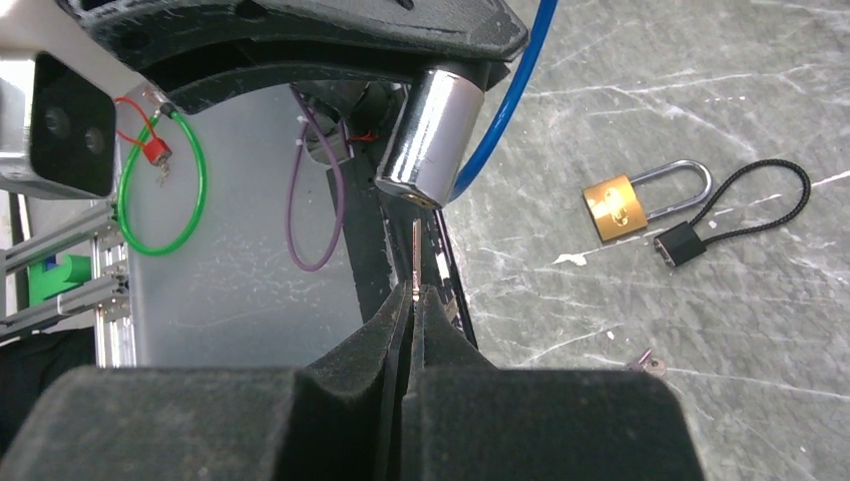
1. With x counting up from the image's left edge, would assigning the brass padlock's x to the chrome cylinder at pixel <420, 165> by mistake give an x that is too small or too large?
Too large.
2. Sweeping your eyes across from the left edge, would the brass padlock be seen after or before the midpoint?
After.
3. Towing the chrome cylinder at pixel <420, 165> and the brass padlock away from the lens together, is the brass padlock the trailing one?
No.
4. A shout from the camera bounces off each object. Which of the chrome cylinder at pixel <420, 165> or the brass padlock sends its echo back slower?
The brass padlock.
